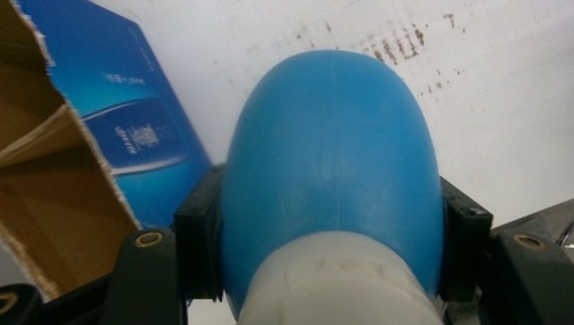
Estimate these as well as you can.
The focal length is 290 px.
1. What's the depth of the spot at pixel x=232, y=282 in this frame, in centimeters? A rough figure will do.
8 centimeters
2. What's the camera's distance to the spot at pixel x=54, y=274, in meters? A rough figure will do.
0.22 meters
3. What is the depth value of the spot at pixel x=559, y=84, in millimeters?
305 millimeters
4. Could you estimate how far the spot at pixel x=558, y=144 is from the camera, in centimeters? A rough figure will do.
32 centimeters
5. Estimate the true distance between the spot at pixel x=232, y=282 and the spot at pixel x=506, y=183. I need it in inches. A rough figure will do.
15 inches
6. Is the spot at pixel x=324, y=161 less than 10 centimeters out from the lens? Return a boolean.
true
